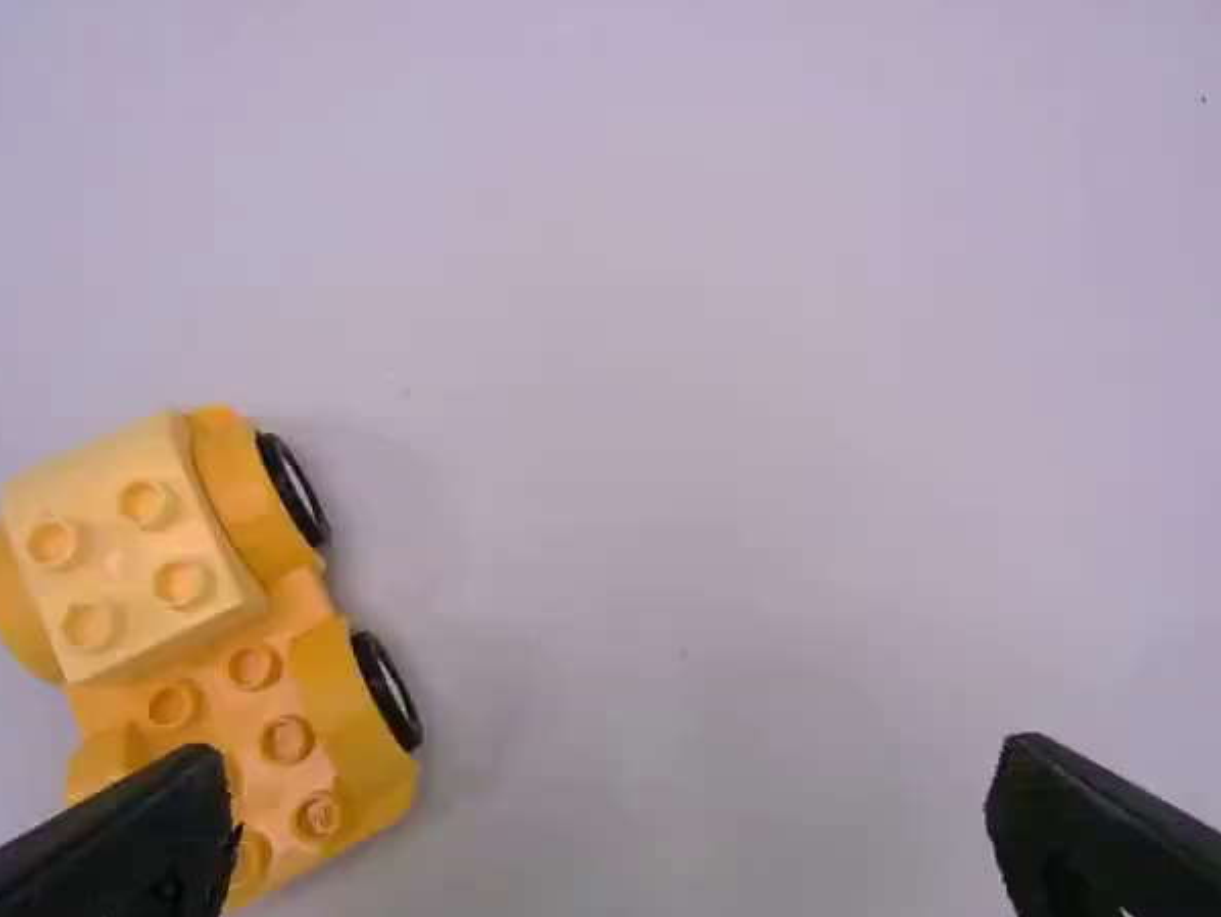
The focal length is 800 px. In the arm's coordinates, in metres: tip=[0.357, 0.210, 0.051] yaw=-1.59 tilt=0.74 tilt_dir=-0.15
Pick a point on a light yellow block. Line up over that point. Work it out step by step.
Light yellow block: pixel (131, 572)
Where the gripper would land: (571, 755)
Offset right in the image ≈ -0.082 m
Offset up in the image ≈ 0.033 m
Image right, in the arm's axes = (cos(yaw), sin(yaw)) = (cos(-1.59), sin(-1.59)) = (-0.019, -1.000)
Image up, in the arm's axes = (-sin(yaw), cos(yaw)) = (1.000, -0.019)
Move = offset right · image right + offset up · image up = -0.082 · (-0.019, -1.000) + 0.033 · (1.000, -0.019) = (0.035, 0.081) m
New position = tip + move = (0.357, 0.210) + (0.035, 0.081) = (0.392, 0.291) m
Length of the move = √(0.035² + 0.081²) = 0.088 m
Lined up before the move (within 0.02 m)? 0.088 ≥ 0.02, so no
